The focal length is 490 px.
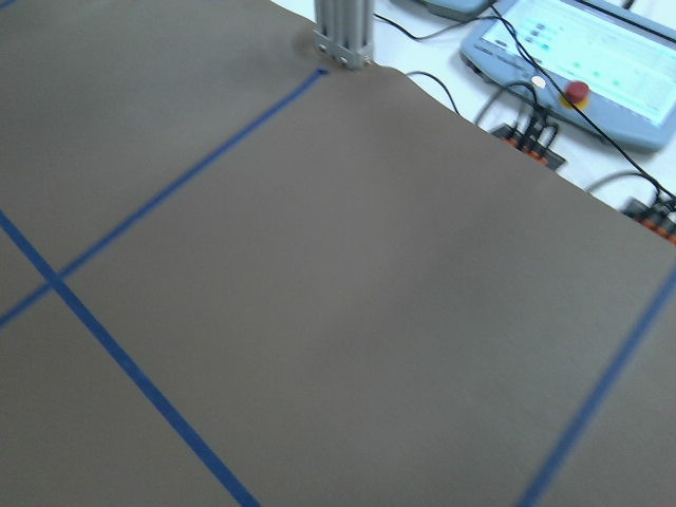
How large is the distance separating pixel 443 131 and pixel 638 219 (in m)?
0.228

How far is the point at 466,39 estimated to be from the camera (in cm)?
69.2

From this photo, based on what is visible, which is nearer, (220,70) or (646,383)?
(646,383)

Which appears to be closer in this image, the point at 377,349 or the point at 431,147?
the point at 377,349

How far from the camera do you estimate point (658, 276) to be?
0.421 metres

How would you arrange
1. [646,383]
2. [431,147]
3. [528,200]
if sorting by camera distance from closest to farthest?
[646,383] → [528,200] → [431,147]

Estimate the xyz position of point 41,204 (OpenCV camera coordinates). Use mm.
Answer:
(-288, -46, 472)

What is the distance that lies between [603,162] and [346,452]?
486mm

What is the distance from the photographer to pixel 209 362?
0.391 metres

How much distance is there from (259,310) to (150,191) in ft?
0.562

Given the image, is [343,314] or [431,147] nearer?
[343,314]

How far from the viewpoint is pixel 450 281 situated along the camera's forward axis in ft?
1.387

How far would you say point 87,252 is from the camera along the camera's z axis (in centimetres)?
44.4

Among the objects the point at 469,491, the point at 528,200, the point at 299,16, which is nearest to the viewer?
the point at 469,491

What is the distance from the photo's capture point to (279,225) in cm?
45.5

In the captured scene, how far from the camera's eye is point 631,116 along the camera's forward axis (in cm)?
61.1

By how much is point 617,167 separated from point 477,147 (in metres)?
0.229

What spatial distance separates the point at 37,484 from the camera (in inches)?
13.72

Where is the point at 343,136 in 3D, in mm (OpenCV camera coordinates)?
(5, -119, 507)

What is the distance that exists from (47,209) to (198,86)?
0.206 metres

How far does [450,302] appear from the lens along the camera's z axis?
413 millimetres

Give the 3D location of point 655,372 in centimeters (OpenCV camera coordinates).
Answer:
(24.7, 9.4, 38.0)

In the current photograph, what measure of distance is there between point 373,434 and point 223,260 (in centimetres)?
19.7
